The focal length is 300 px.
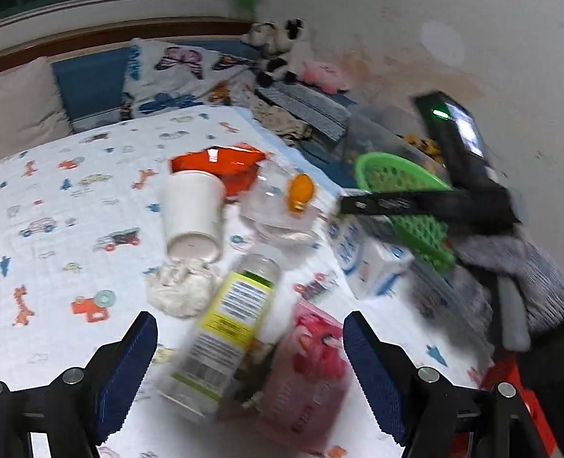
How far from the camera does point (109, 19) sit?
1.273 meters

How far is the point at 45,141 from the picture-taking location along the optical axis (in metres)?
0.789

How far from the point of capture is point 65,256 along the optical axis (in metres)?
0.266

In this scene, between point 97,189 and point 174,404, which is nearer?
point 174,404

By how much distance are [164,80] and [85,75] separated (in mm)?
342

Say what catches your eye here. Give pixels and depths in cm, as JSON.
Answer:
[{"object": "orange wrapper", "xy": [224, 167], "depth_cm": 32.2}, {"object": "yellow label", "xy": [229, 326], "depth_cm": 20.0}, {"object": "orange lid", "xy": [301, 189], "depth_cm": 33.4}, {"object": "white paper cup", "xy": [193, 213], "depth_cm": 27.6}, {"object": "patterned cloth", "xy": [53, 198], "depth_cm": 32.5}, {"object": "pink packet", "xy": [305, 384], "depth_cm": 20.3}]

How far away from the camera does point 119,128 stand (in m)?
0.496

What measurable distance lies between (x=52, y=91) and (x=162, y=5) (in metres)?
1.133

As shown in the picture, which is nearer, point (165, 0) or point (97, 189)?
point (97, 189)

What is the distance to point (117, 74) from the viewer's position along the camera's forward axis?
0.979m

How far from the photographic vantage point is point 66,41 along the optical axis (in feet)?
3.097

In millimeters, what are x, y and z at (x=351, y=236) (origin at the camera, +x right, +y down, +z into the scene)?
(74, 8, 311)

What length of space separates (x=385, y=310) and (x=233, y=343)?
0.596 feet

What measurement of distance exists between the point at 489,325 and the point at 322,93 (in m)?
1.236

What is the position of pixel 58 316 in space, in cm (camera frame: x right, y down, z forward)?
(-20.8, 8.3, 21.6)

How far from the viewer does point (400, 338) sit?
0.279m

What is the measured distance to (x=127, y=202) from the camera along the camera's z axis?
347mm

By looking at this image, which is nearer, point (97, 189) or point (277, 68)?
point (97, 189)
